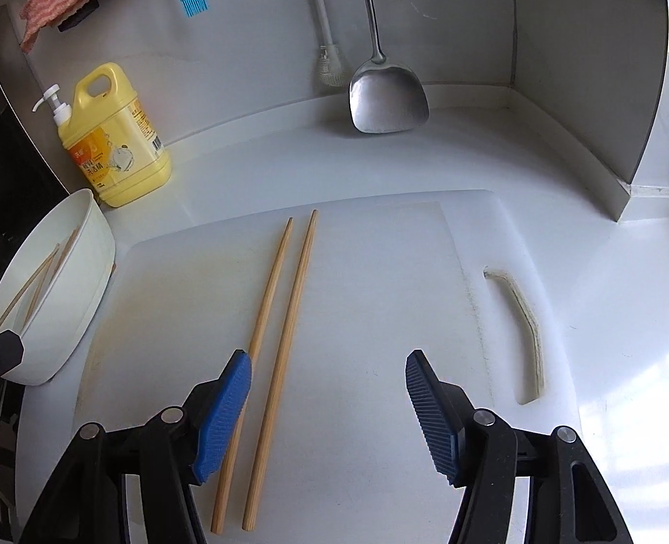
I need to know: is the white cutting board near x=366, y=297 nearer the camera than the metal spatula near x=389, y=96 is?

yes

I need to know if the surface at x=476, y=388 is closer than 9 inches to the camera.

yes

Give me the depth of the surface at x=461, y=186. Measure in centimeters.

Estimated at 26.5 centimeters.

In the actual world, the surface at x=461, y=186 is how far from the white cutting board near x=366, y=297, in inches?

Around 6.2 inches.

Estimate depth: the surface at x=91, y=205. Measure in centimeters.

Estimated at 25.4 centimeters.

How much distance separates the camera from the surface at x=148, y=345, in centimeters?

It's 20.5 centimeters away.

